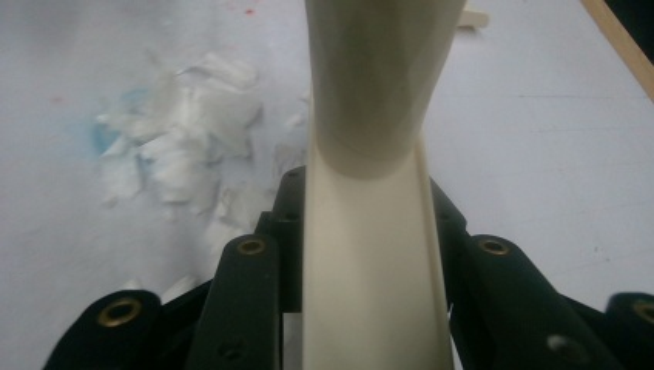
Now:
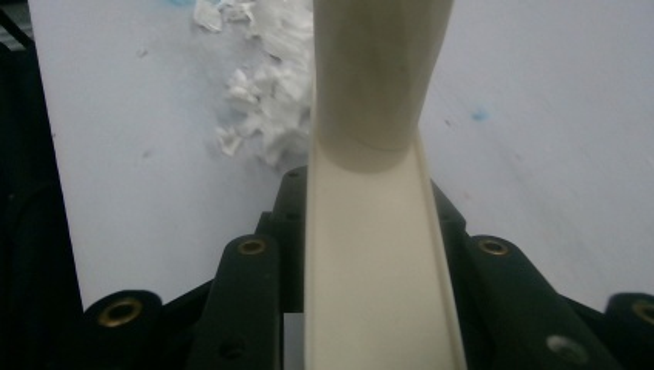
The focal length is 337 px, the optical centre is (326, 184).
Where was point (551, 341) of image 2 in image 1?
on the gripper
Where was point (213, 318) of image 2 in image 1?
on the gripper
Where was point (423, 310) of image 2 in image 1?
moved
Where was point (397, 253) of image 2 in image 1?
moved
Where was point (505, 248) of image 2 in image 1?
on the gripper
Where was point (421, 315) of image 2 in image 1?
moved
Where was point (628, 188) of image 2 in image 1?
out of view
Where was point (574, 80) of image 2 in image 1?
out of view
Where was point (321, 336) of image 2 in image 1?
moved
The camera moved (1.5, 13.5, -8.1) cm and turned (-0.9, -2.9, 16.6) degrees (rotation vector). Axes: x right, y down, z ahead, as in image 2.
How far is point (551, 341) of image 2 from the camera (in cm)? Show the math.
In image 1: it moves with the camera, so can't triangulate
Depth by eye ≈ 5.0 cm
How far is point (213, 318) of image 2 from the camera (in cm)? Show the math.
In image 1: it moves with the camera, so can't triangulate
Depth by eye ≈ 5.5 cm
